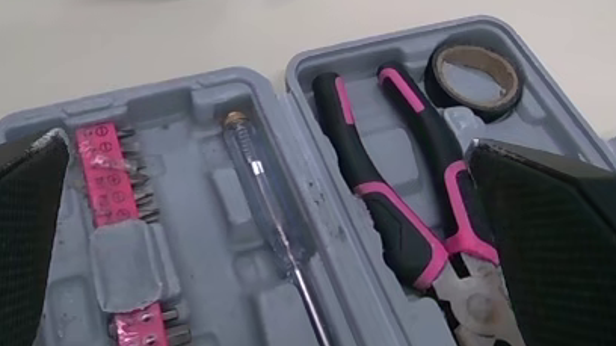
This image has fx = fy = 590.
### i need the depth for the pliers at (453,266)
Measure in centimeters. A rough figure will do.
23 cm.

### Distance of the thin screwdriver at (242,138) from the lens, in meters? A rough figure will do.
0.25 m.

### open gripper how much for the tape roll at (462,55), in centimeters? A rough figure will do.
4 cm.

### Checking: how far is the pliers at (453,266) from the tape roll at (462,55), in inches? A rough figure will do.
4 in.

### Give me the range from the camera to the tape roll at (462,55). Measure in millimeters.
285 mm.

